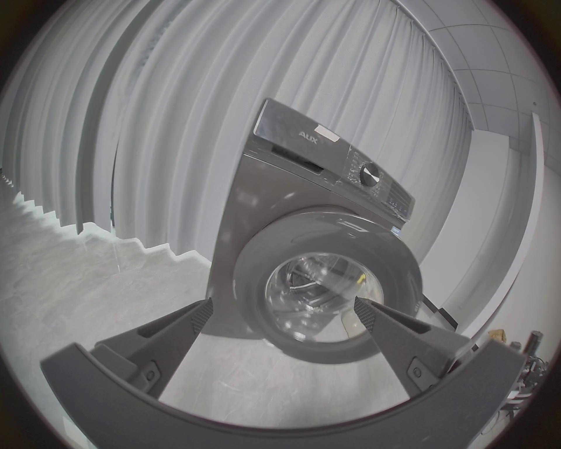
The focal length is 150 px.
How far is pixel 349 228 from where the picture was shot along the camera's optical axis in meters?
0.27

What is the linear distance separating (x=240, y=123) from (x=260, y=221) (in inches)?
22.97

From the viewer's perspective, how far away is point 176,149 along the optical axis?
64.0 centimetres

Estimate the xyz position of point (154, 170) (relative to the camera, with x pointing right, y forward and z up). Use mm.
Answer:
(-647, 632, 281)

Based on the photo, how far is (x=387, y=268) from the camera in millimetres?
267

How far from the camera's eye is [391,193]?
399 mm

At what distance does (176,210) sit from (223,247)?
1.929 feet

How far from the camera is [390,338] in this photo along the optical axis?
5.4 cm

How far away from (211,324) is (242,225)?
44.4 centimetres

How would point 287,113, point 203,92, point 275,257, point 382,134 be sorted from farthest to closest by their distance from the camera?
point 382,134
point 203,92
point 275,257
point 287,113

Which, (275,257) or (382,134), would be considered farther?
(382,134)

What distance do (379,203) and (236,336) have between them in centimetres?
75.2

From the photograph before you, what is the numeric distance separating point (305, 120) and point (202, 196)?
0.68 meters

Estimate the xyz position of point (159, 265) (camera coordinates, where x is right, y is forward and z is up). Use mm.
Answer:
(-704, 742, -246)

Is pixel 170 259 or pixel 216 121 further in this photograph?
pixel 170 259

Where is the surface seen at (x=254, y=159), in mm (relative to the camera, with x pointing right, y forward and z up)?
(-51, 294, 133)

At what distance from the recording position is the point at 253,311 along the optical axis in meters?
0.41

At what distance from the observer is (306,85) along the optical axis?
610 mm

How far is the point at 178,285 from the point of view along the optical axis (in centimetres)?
70.3

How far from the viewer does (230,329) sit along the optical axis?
525 mm

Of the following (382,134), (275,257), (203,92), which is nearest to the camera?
(275,257)

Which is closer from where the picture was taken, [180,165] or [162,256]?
[180,165]

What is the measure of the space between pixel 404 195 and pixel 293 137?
0.43 metres
